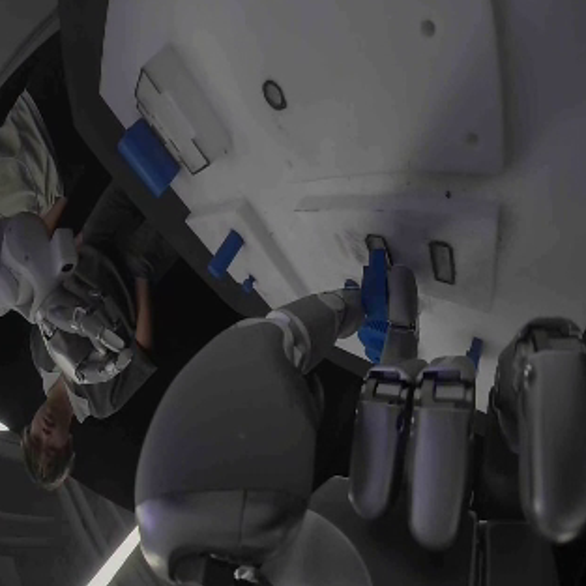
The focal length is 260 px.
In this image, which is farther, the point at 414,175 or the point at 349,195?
the point at 349,195

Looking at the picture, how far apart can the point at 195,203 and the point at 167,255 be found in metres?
0.681

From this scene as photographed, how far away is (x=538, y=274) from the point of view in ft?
0.252

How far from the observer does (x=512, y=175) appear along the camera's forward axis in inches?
2.55

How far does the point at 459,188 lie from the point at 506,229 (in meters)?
0.024

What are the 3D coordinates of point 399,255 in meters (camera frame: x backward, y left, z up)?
(-0.125, -0.055, 0.017)

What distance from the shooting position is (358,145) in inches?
3.77

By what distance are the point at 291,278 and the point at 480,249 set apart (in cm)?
18.0

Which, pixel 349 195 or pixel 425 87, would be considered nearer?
pixel 425 87

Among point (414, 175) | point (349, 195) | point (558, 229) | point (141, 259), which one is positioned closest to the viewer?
point (558, 229)

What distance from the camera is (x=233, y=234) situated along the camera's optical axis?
23.1cm

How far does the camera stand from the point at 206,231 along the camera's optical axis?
0.286 m

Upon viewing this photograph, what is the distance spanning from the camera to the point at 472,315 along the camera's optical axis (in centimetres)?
12.6

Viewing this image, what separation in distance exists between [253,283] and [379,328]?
17.3 centimetres

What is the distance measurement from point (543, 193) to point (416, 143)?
0.049 metres

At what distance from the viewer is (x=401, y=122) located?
0.251ft

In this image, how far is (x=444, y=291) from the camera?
0.388 feet

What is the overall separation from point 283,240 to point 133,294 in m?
0.829

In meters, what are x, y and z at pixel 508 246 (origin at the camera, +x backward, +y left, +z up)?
(-0.082, -0.090, 0.019)

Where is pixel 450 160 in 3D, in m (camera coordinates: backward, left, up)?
(-0.073, -0.052, 0.039)

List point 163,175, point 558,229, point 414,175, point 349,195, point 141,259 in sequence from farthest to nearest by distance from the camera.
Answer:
point 141,259
point 163,175
point 349,195
point 414,175
point 558,229

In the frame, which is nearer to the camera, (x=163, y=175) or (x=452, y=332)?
(x=452, y=332)

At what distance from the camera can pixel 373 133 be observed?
0.287 ft
